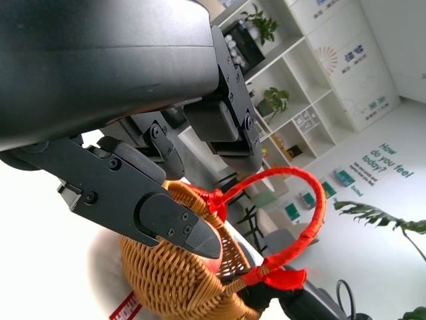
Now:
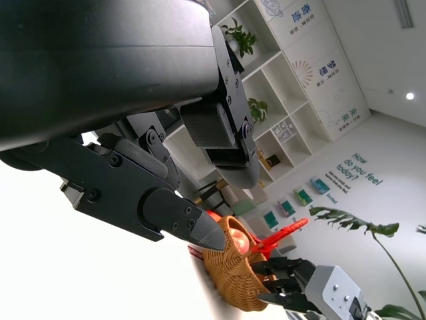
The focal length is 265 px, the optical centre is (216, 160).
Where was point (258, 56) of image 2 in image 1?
[280, 43]
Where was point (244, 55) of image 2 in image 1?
[265, 42]
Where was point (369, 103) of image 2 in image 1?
[400, 89]
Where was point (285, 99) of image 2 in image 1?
[308, 88]
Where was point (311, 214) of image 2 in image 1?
[336, 208]
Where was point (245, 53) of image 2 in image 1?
[266, 40]
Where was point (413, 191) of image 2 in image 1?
out of view
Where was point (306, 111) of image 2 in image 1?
[330, 99]
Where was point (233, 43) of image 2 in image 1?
[254, 30]
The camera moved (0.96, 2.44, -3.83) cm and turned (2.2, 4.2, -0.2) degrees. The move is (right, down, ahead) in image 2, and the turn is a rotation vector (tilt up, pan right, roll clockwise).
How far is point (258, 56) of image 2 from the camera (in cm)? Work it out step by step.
In image 1: (280, 43)
Lens distortion: small
With the camera's turn undone = (280, 43) rotated by (-2.2, -4.2, 0.2) degrees = (259, 57)
Parallax in x = 259 - 258 = 1 px, too small to triangulate
Depth by eye ≈ 384.0 cm
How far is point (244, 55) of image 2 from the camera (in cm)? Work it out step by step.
In image 1: (265, 42)
Lens distortion: small
With the camera's turn undone = (265, 42) rotated by (-2.2, -4.2, 0.2) degrees = (245, 55)
Parallax in x = 245 - 244 = 1 px, too small to triangulate
Depth by eye ≈ 378.4 cm
